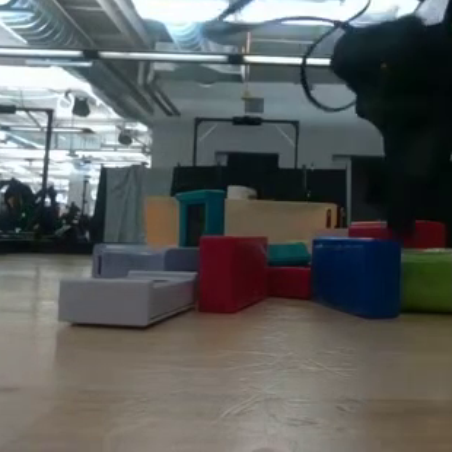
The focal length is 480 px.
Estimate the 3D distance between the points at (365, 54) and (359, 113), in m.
0.11
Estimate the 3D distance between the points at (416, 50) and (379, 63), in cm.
2.2
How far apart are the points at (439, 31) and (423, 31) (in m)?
0.09
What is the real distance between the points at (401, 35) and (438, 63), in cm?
2.4
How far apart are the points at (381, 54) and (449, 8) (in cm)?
10.8
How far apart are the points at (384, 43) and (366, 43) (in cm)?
1.3
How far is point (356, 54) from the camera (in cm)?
25.1
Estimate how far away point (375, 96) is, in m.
0.33
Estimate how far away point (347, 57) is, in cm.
25.6
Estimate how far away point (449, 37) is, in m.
0.30
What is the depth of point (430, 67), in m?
0.23
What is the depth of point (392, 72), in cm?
25.9
